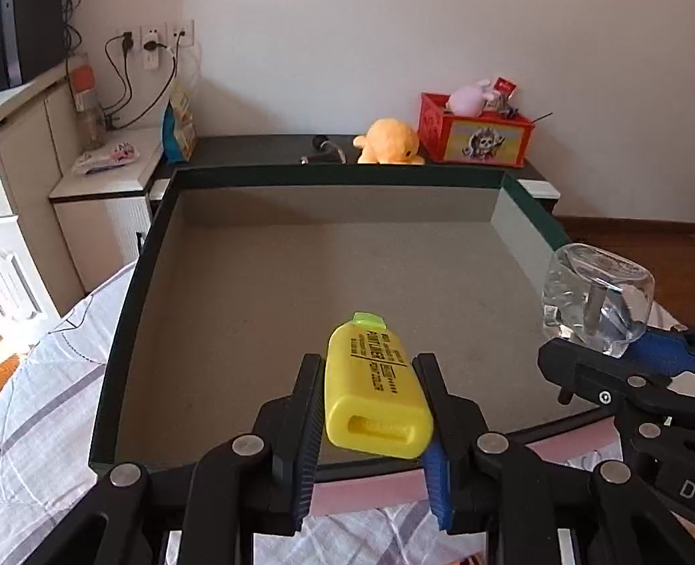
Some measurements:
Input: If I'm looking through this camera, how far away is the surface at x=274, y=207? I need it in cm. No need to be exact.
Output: about 32 centimetres
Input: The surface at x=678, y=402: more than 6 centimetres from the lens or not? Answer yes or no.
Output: yes
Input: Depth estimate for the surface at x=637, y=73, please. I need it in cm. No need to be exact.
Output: about 124 centimetres
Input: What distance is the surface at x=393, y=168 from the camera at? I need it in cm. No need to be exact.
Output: about 32 centimetres
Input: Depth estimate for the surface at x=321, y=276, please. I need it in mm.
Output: about 295 millimetres
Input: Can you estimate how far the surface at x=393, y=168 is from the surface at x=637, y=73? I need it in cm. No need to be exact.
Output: about 169 centimetres
